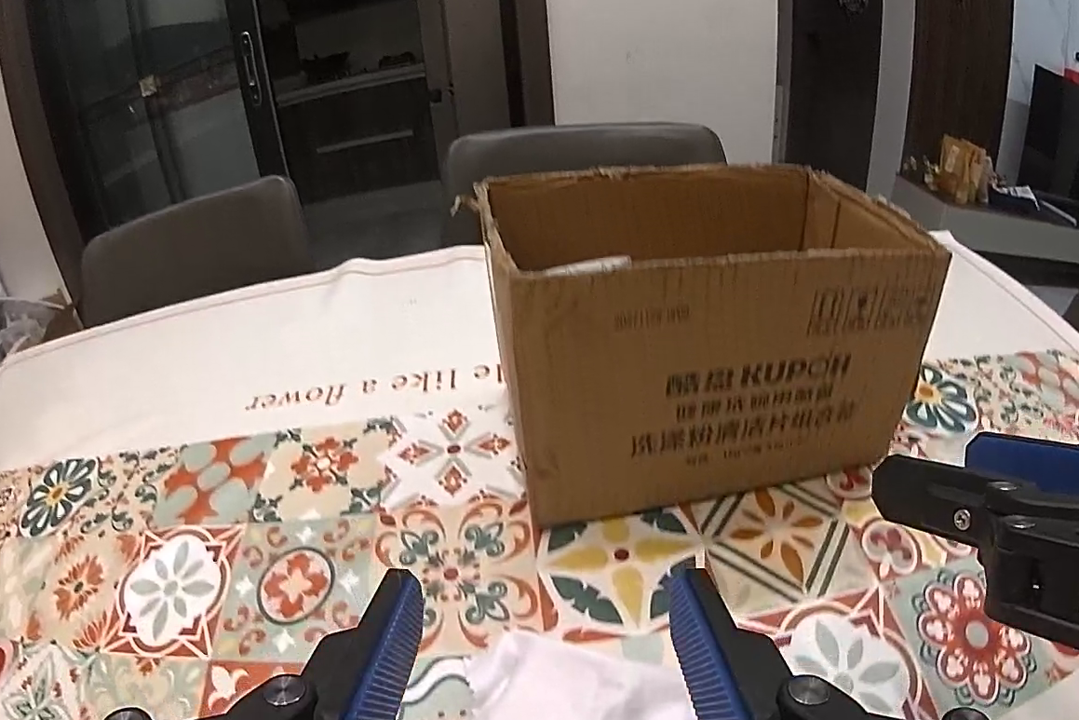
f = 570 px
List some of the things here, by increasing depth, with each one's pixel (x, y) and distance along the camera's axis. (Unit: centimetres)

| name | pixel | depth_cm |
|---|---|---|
| cardboard box | [674, 335] | 23.5 |
| gray chair | [255, 232] | 61.9 |
| gray chair | [471, 158] | 63.9 |

